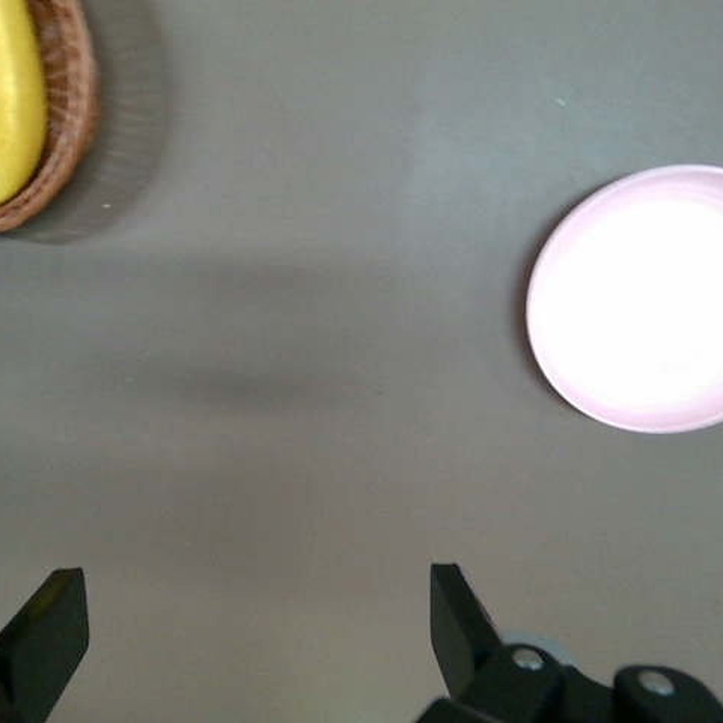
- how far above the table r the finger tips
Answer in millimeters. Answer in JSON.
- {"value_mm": 346}
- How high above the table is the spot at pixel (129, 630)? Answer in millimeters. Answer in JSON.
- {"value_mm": 0}
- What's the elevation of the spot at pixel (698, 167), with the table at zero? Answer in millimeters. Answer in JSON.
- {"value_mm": 17}
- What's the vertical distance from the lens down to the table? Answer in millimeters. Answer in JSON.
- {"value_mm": 486}
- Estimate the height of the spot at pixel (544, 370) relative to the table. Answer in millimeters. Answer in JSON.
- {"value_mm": 22}
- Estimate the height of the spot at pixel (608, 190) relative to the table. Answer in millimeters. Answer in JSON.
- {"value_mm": 21}
